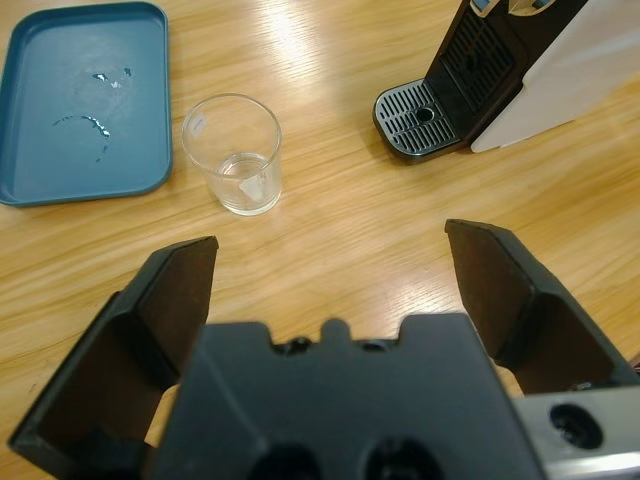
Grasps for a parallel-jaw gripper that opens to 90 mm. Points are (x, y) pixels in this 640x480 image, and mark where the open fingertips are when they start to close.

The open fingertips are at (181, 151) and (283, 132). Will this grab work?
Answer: Yes

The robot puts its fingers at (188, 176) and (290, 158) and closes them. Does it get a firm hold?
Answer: Yes

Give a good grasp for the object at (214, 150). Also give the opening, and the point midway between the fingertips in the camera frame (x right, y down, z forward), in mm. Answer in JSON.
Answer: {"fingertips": [[180, 158], [286, 135]], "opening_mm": 90, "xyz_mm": [-77, -95, 251]}

